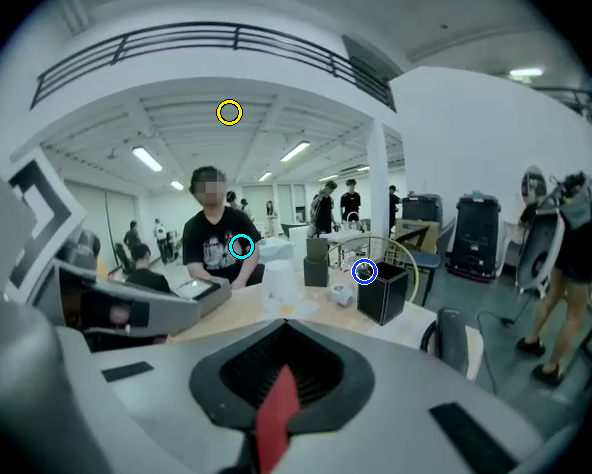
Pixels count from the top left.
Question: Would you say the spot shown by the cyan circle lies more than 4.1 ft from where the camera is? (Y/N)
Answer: N.

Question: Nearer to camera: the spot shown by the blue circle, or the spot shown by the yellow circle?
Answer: The spot shown by the blue circle.

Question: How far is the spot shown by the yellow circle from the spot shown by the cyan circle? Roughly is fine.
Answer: Roughly 7 ft.

